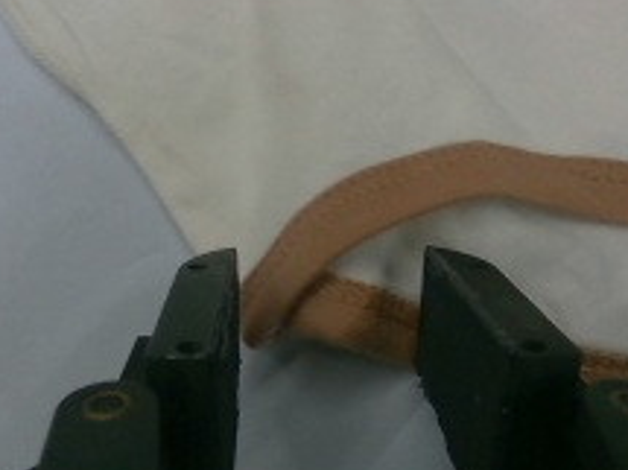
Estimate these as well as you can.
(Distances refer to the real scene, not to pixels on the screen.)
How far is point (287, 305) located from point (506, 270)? 3.5 centimeters
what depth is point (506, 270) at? 10.2 centimeters
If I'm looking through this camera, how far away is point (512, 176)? 10.4 centimeters
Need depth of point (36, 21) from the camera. 13.8 centimeters
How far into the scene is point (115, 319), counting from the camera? 11.8 centimeters
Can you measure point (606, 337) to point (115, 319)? 8.5 centimeters
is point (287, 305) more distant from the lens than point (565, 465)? Yep
